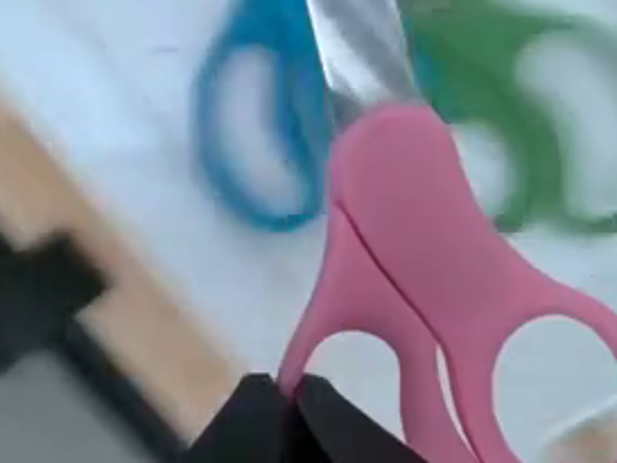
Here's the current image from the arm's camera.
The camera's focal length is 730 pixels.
> What depth would a depth sensor at the camera report for the surface at (231, 30) (cm)?
19.9 centimeters.
> Tell me: the pink scissors near (464, 335) or the surface at (437, 95), which is nearer the camera?
The pink scissors near (464, 335).
> dist the surface at (437, 95) to the pink scissors near (464, 335) (cm)?
10.2 centimeters.
> Which is nearest the camera out of the surface at (577, 41) and the surface at (294, 441)?
The surface at (294, 441).
> If I'm looking through this camera, how far away is the surface at (32, 91) (cm)?
21.4 centimeters.
> How far back from the lens is the surface at (145, 25) (cm)?
20.3 centimeters.
> Tell me how far it is between the surface at (231, 30) and the surface at (294, 441). Measure in cm.
13.9 centimeters.
> What's the straight distance from the surface at (145, 25) over to the surface at (100, 161) (cm)?
4.2 centimeters.
